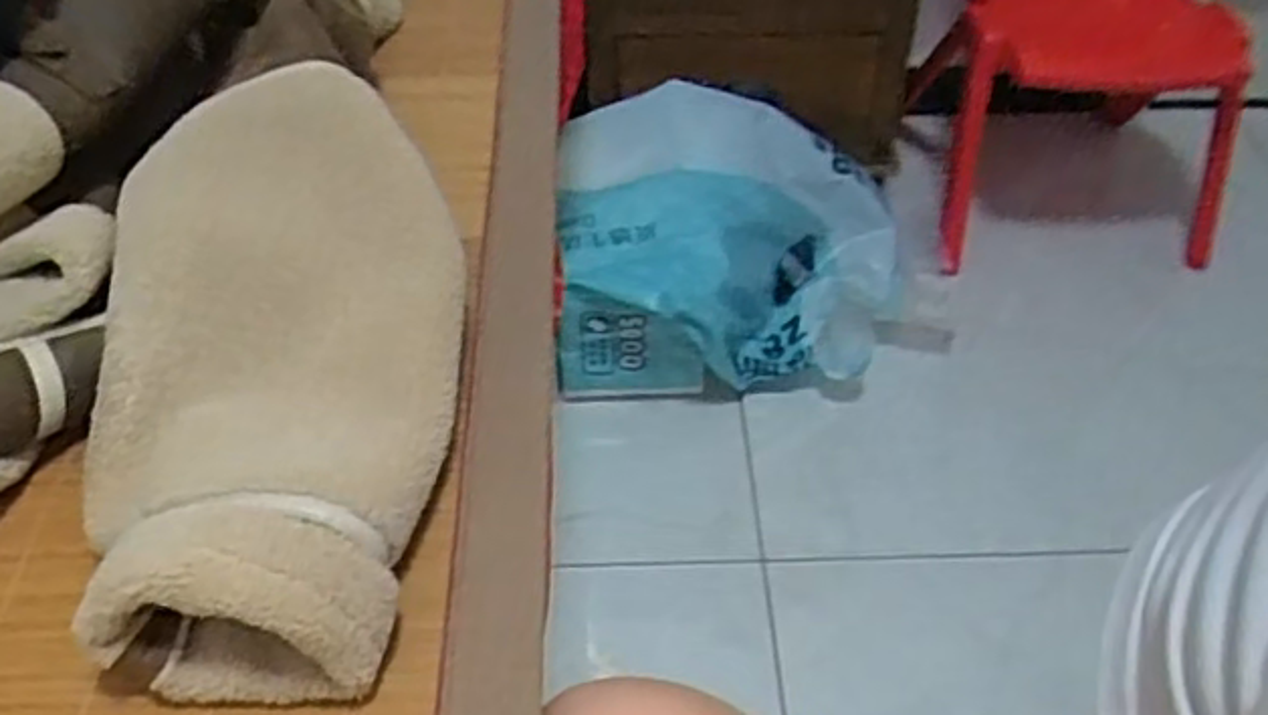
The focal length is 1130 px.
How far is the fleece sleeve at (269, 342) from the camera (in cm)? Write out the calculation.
Edge pixels: (323, 61), (246, 627)
Physical size ≈ 29.7 cm
Apparent size = √((323 − 246)² + (627 − 61)²) = 571 px
Depth = focal length × physical size ÷ apparent size = 1130 × 29.7 ÷ 571 = 58.8 cm
